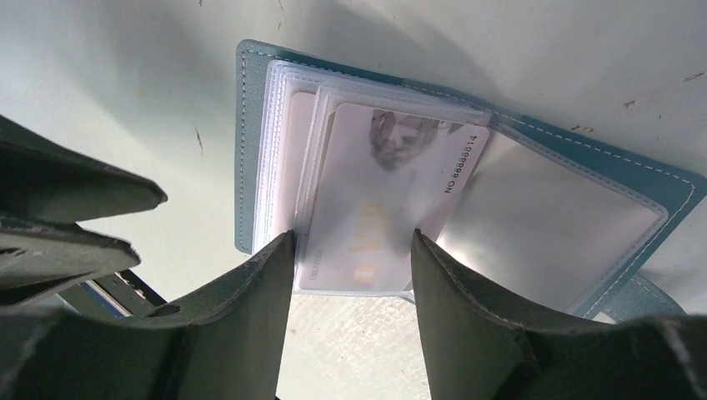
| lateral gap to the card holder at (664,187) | Right by 4.0 inches. |
